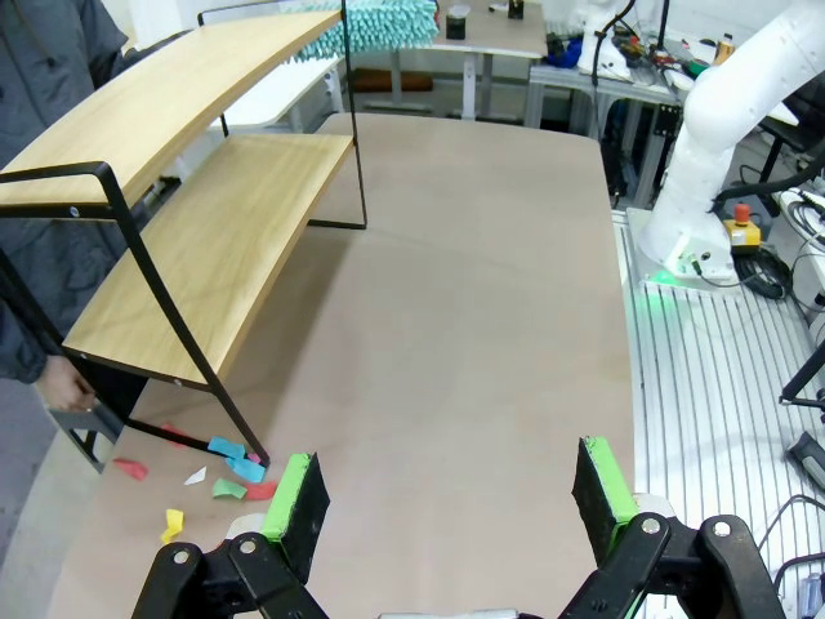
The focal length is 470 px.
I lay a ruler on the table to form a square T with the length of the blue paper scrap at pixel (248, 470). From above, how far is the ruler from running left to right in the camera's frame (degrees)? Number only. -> 68
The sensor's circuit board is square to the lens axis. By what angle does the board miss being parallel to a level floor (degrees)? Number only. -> 41
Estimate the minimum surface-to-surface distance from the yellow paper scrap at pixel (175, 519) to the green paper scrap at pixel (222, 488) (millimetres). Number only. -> 38
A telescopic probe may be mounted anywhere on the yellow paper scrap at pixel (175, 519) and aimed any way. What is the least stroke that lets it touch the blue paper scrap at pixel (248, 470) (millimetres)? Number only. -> 74
